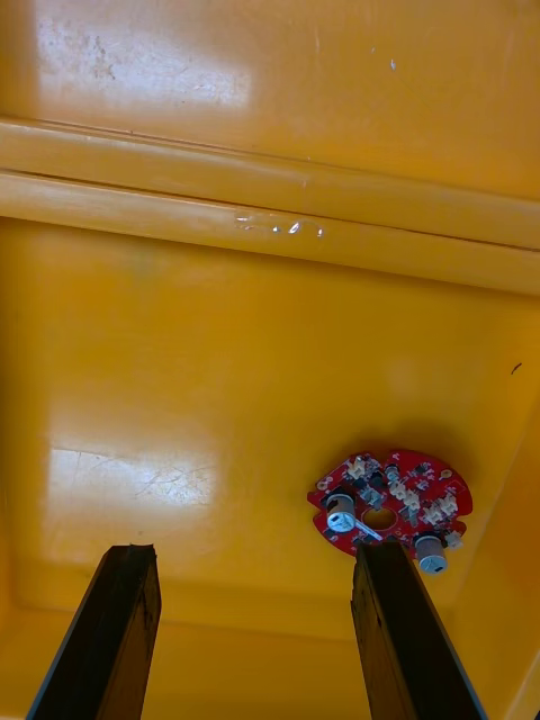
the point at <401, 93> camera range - 0.19m
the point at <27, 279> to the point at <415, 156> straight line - 0.20m
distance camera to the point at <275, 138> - 0.20m
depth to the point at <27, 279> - 0.23m
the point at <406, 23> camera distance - 0.19m
